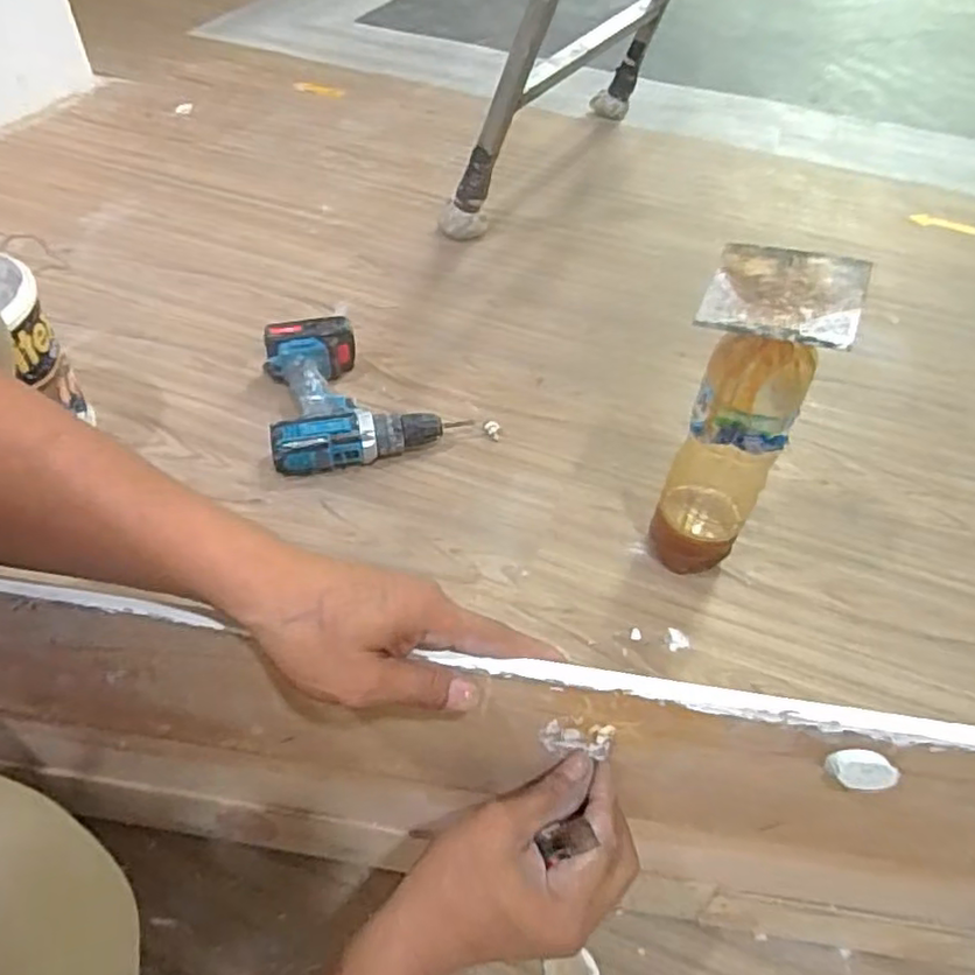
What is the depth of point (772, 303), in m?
0.524
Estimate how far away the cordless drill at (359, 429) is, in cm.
84.0
